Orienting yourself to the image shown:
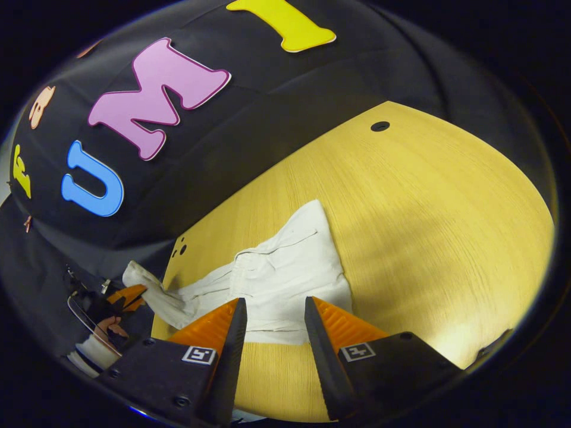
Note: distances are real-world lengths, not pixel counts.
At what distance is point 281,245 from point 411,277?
0.736 feet

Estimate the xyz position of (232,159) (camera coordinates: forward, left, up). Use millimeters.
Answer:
(537, 157, 187)

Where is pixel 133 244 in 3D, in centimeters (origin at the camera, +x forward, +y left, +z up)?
(67.0, 70.2, -15.4)

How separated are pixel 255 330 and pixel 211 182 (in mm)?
511

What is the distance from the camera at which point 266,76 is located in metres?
0.348

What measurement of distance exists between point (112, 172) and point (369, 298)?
72.7 cm

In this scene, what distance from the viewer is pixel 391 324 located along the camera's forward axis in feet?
0.527

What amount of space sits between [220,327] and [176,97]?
50.8 centimetres

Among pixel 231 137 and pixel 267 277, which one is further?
pixel 231 137

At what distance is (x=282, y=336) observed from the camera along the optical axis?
0.218m

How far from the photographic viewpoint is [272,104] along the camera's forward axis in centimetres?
42.3

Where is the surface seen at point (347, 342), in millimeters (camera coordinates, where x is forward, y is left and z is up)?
(77, -35, -78)

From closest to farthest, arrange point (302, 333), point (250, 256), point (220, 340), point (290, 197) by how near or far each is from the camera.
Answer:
point (220, 340), point (302, 333), point (250, 256), point (290, 197)

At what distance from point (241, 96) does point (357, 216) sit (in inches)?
16.07

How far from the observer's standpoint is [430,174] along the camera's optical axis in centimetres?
25.5

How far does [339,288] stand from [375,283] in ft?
0.157

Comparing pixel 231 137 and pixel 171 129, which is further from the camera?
pixel 231 137

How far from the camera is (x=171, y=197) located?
57.6 cm

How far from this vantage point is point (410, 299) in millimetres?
168

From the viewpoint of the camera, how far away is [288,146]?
555 millimetres

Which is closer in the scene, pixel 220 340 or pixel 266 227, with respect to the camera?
pixel 220 340

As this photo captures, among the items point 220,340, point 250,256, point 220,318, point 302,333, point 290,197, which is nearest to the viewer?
point 220,340

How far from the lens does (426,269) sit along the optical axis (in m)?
0.178
